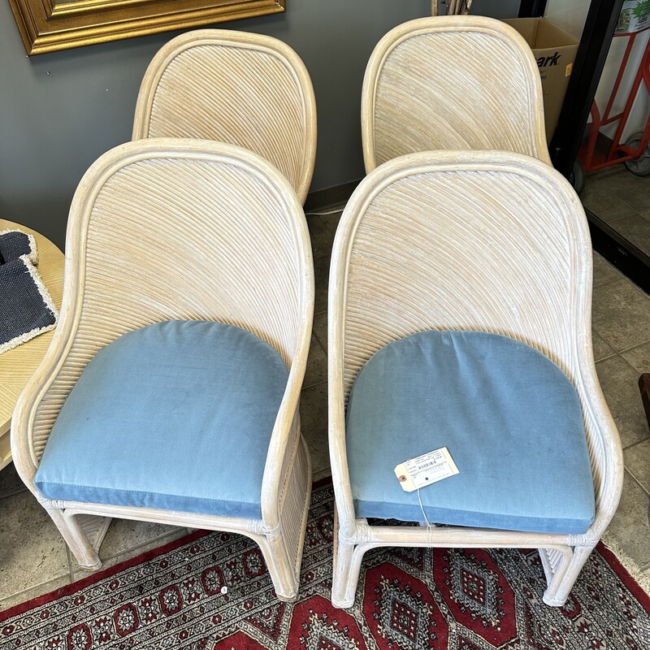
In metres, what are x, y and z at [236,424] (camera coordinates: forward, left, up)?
(1.17, 0.18, -0.20)

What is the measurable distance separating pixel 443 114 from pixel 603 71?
2.67 feet

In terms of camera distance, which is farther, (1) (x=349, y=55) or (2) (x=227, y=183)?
(1) (x=349, y=55)

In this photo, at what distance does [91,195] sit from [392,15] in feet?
4.44

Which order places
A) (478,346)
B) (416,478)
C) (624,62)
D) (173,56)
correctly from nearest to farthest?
(416,478) < (478,346) < (173,56) < (624,62)

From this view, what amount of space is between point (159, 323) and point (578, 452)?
95cm

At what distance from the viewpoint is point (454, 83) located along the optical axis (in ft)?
5.49

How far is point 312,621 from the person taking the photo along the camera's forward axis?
1.32 meters

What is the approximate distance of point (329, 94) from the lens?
215 centimetres

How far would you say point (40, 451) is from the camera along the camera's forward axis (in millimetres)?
1196

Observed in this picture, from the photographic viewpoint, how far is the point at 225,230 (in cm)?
129

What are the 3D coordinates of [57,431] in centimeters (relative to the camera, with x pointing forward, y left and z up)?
(120, 55, -22)

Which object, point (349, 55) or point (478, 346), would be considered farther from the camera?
point (349, 55)

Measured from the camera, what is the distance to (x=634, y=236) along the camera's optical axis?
213 centimetres

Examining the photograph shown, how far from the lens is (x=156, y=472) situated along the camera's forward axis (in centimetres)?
113

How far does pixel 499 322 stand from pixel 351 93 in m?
1.24

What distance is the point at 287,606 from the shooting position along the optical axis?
1342 mm

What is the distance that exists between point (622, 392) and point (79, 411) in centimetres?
150

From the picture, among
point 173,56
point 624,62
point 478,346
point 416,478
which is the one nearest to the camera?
point 416,478

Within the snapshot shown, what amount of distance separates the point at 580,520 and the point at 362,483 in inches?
15.7

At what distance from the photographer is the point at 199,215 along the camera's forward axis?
1285 millimetres

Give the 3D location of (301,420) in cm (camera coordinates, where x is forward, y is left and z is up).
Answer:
(170, 7, -28)

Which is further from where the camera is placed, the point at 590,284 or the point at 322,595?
the point at 322,595
